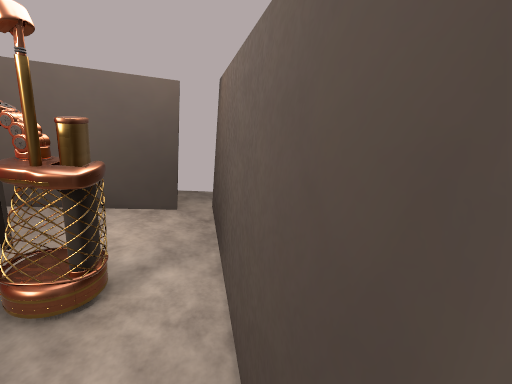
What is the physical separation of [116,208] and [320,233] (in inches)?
128.84

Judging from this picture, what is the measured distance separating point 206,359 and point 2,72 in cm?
335.1

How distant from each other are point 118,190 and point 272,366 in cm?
298.1

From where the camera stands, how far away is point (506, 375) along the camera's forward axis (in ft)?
0.70

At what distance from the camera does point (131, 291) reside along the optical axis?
5.883ft

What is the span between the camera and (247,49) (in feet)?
4.63

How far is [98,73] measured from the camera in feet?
8.99

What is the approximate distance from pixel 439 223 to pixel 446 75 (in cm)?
16.1

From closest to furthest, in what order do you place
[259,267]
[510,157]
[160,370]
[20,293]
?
[510,157] < [259,267] < [160,370] < [20,293]

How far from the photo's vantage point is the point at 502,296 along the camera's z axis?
0.713ft

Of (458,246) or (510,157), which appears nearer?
(510,157)

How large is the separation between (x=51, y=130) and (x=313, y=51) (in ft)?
10.75

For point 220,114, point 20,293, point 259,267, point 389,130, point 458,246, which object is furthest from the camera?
point 220,114

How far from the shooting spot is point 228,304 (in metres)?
1.74

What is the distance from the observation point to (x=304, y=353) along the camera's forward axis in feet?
1.91

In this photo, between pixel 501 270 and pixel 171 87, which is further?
pixel 171 87

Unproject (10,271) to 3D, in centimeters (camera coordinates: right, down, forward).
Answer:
(-152.6, 49.4, 157.1)

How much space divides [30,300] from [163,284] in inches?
29.60

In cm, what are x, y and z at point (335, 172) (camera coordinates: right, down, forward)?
(15.2, -3.7, 48.2)

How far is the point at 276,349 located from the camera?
2.513 feet

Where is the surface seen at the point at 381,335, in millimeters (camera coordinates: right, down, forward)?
(175, 200, 352)

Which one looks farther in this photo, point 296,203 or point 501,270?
point 296,203

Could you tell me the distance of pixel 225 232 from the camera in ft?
6.72
